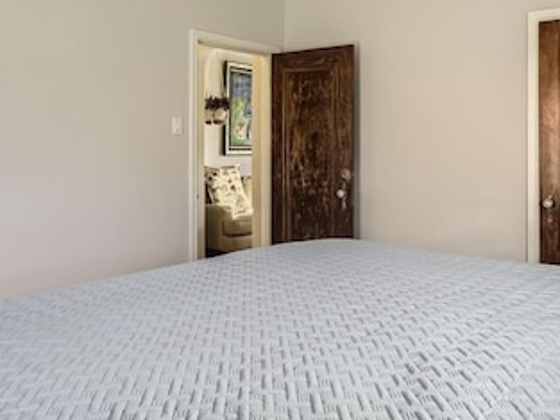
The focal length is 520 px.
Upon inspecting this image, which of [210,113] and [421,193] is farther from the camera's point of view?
[210,113]

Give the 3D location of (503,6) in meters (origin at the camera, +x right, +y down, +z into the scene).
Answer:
(1.45, -1.32, 3.13)

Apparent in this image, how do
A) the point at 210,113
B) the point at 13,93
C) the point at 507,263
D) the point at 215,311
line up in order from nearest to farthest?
the point at 215,311
the point at 507,263
the point at 13,93
the point at 210,113

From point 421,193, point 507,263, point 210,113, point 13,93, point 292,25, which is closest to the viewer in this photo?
point 507,263

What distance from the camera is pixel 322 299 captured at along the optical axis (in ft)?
5.29

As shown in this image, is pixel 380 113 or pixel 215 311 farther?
pixel 380 113

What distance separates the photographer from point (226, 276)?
195 centimetres

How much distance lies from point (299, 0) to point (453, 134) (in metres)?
1.81

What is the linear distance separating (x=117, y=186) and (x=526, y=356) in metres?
2.76

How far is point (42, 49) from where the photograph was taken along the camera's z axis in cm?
295

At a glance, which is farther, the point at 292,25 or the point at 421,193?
the point at 292,25

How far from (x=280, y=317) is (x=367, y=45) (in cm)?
293

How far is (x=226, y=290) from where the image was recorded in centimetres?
176

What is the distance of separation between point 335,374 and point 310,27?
11.9 feet

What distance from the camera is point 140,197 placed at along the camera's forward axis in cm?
350

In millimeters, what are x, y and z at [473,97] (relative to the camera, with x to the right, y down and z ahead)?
(1298, -756, 3324)

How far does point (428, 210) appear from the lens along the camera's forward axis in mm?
3636

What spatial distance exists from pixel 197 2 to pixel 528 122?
241 cm

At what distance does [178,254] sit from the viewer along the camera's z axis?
12.3 feet

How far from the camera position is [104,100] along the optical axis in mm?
3248

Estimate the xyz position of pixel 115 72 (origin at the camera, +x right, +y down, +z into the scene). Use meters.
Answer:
(-1.01, -0.87, 3.28)

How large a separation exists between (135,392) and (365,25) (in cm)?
345

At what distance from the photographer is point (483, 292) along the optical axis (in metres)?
1.63
